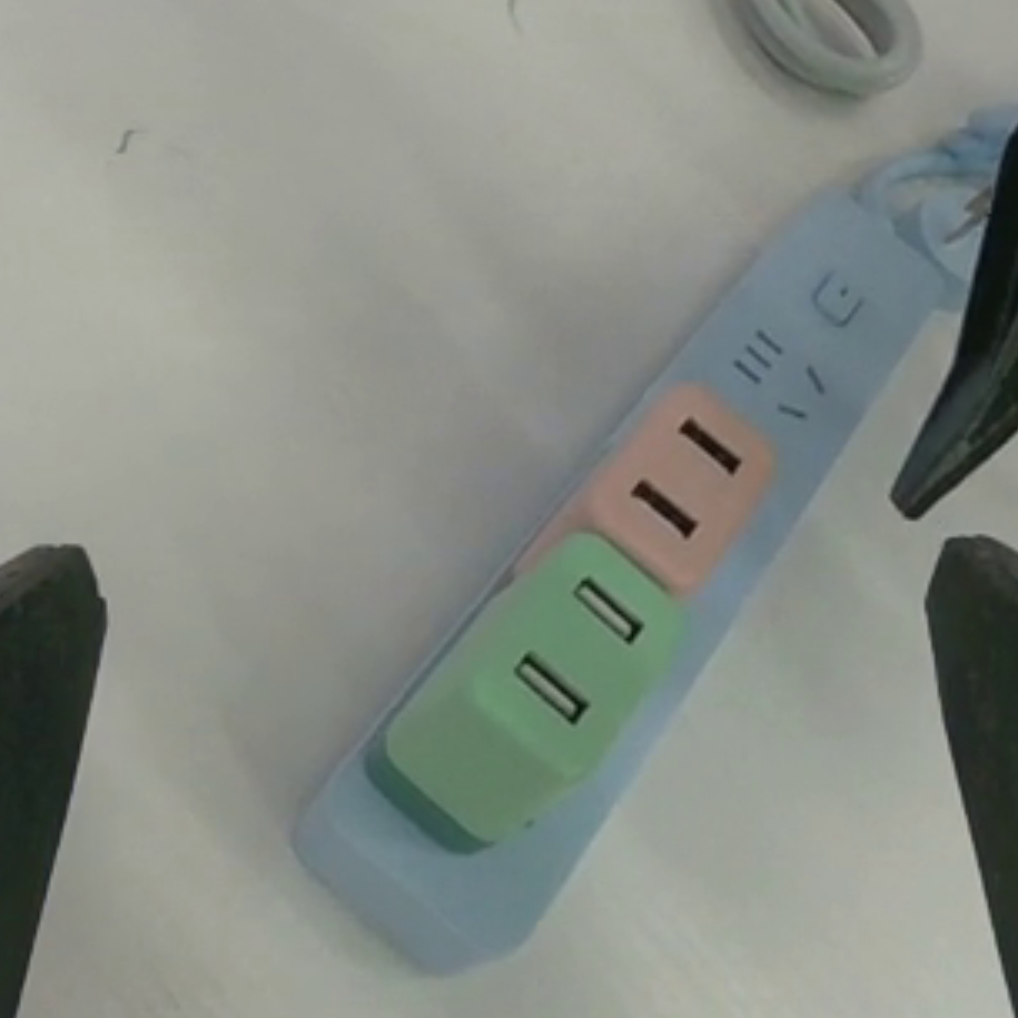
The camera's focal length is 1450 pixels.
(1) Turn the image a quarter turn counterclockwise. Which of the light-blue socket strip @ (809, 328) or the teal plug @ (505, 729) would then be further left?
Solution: The light-blue socket strip
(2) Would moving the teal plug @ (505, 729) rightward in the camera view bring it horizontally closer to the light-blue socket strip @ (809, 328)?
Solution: Yes
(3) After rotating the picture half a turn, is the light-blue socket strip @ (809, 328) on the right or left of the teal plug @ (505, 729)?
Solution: Left
